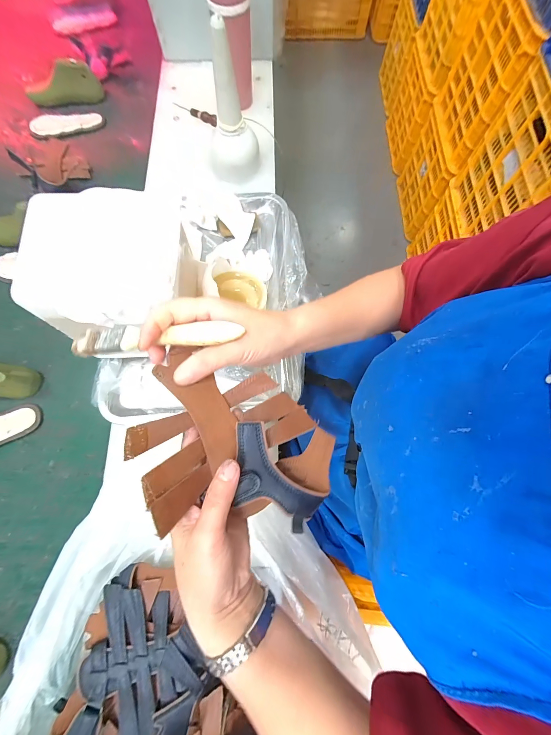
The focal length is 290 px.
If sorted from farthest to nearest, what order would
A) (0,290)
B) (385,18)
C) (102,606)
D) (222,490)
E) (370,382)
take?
(385,18) > (0,290) > (102,606) > (370,382) > (222,490)

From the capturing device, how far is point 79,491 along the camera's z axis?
1.404 feet

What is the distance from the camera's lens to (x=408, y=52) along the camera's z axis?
4.619 ft

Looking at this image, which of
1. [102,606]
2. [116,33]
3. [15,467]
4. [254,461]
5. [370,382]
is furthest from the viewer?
[116,33]

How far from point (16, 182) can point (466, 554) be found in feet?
3.050

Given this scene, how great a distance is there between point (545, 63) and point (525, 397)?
1.082m

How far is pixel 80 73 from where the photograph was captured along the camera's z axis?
61.8 cm

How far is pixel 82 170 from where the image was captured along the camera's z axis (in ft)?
1.988

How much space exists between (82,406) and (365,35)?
274.1cm

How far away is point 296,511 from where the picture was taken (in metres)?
0.233

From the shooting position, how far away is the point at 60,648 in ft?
1.037

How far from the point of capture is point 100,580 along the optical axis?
346mm

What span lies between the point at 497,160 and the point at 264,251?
85.5cm

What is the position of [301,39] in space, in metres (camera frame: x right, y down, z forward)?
(0.168, -2.088, 1.838)

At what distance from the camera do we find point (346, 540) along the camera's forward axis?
376 mm

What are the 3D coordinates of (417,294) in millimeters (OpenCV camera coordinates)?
(149, -76, 301)

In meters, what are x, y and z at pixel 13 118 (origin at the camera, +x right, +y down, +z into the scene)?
(-0.586, -0.555, 0.644)

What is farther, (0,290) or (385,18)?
(385,18)

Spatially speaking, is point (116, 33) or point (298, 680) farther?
point (116, 33)

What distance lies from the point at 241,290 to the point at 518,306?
337 mm

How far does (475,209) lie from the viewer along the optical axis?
952mm

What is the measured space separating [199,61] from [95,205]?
57.7 centimetres

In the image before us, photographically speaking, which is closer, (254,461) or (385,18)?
(254,461)
